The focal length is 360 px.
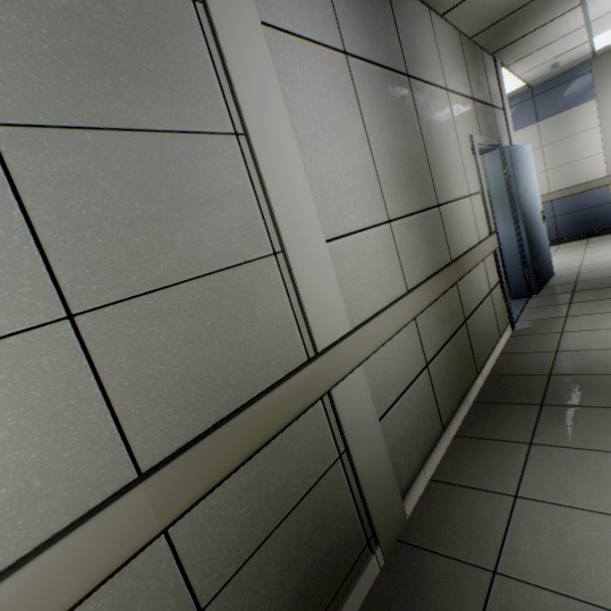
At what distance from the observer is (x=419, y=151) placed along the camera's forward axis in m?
2.90

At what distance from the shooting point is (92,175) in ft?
3.37

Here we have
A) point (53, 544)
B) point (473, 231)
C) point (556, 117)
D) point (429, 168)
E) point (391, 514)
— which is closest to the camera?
point (53, 544)

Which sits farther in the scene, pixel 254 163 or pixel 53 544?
pixel 254 163

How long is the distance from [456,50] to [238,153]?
3752mm

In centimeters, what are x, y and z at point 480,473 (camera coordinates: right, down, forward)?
(106, 103, 220)

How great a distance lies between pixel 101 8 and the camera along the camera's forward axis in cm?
112

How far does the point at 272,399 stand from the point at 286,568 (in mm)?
654

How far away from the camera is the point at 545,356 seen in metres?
3.41

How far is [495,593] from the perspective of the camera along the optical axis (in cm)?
149

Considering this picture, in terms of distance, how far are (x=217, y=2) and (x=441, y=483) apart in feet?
8.72

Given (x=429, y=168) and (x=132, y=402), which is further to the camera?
(x=429, y=168)

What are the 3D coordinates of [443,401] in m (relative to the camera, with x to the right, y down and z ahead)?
(1.00, 0.71, 2.64)

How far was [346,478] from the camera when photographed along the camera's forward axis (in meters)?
1.68

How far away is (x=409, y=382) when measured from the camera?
2.29 m

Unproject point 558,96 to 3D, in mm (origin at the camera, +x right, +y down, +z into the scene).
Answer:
(5021, -4131, 7647)

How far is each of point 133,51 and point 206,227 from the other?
22.7 inches

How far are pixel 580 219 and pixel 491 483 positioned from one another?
26.4 feet

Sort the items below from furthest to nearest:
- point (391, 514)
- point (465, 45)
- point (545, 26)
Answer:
point (545, 26) → point (465, 45) → point (391, 514)

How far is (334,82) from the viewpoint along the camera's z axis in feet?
6.87

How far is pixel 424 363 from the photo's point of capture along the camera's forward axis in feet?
8.14

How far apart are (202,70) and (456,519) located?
2402mm

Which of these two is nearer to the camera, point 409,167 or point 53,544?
point 53,544
